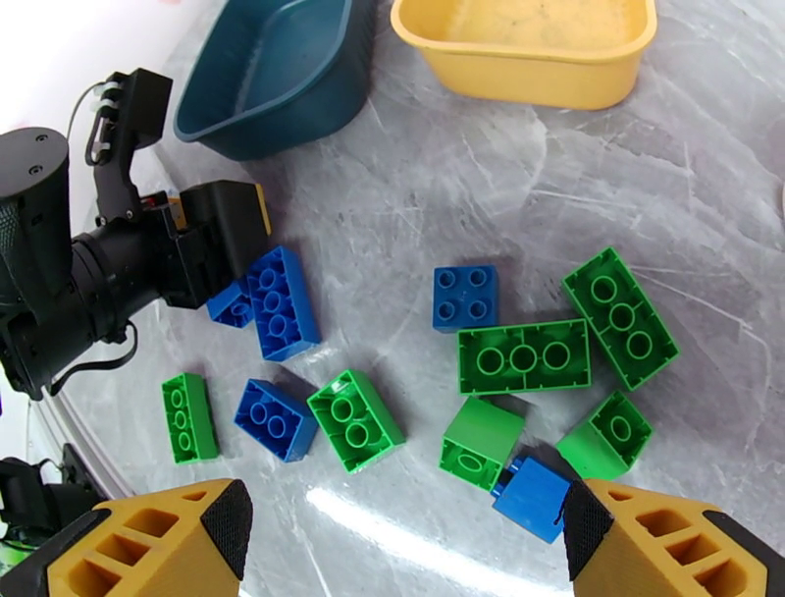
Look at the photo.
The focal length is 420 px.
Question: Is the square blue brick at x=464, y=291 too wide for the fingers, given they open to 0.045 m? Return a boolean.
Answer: false

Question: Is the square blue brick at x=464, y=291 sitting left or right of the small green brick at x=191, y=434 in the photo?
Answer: right

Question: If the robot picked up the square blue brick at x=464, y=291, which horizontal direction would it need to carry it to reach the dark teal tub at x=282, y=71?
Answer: left

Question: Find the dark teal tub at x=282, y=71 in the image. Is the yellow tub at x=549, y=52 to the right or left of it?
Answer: right

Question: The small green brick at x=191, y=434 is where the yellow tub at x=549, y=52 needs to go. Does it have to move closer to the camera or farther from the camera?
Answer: farther

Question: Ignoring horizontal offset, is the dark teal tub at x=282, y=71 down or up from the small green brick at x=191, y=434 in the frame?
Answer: up

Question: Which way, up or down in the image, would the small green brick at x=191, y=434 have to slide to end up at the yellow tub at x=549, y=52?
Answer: up

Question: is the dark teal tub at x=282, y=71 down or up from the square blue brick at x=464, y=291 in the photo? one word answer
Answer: up

